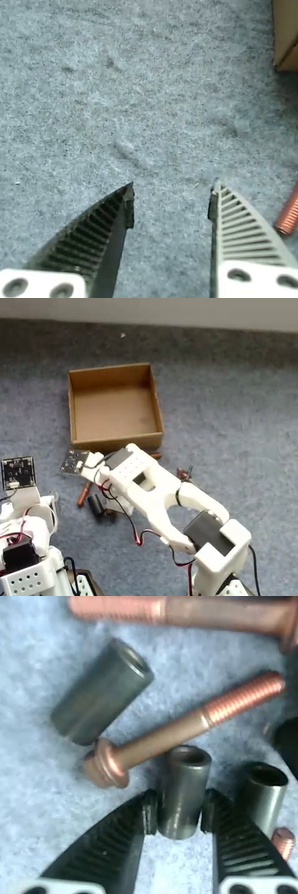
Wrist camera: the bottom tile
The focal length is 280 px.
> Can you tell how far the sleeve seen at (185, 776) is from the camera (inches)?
About 3.8 inches.
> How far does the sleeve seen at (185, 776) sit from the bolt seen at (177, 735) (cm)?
About 1.4 centimeters.
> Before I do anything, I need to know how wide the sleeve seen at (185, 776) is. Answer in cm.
About 1.5 centimeters.
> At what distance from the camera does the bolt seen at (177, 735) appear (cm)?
About 9.7 centimeters.
